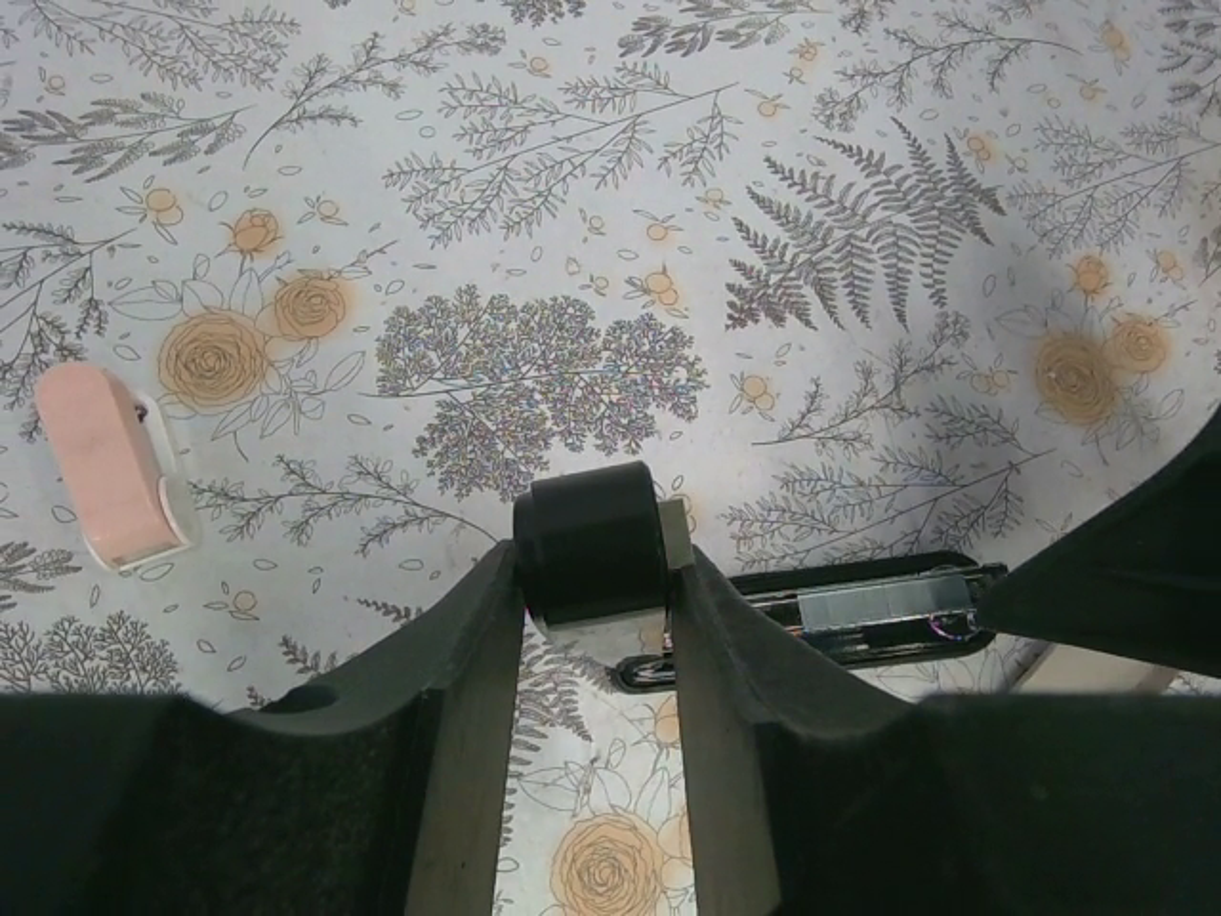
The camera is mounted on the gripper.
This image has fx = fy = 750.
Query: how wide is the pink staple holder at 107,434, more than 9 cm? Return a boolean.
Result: False
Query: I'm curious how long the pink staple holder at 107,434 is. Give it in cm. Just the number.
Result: 6.6
